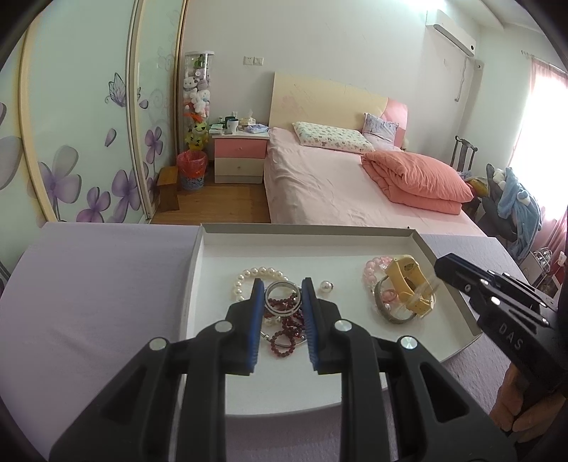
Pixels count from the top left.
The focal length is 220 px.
straight-line distance the surface at (x=205, y=264) to the pink bed located at (x=337, y=192): 0.97 m
the loose pearl located at (x=326, y=286) range from camera: 0.24 m
the yellow watch located at (x=404, y=286)/the pink bed located at (x=337, y=192) farther from lens: the pink bed
the surface at (x=178, y=111) vs the shallow white tray located at (x=260, y=391) closest: the shallow white tray located at (x=260, y=391)
measured depth of the nightstand located at (x=239, y=156): 1.74 m
the surface at (x=162, y=284) or the surface at (x=359, y=159) in front: the surface at (x=162, y=284)
camera range to the surface at (x=394, y=144): 2.04 m
